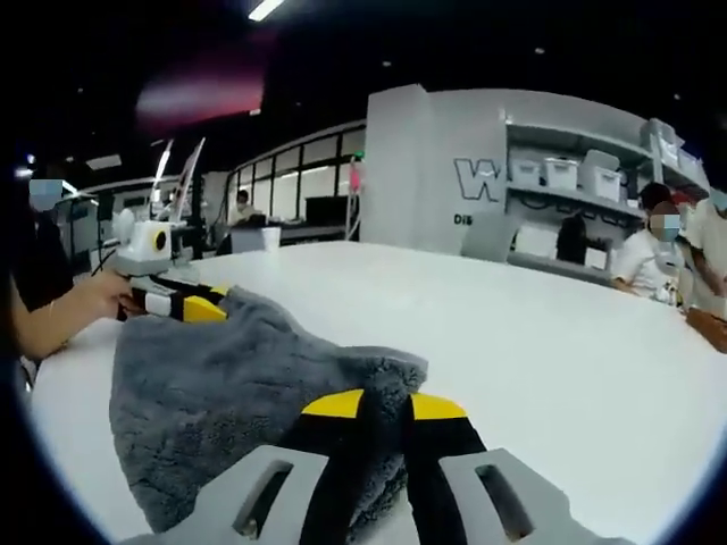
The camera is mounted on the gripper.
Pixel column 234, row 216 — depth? 2.87 m.
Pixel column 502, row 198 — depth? 2.11 m.
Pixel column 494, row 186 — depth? 2.13 m.
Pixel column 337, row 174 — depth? 3.64 m.
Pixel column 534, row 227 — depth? 1.93 m.
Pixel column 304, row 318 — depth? 0.32 m.
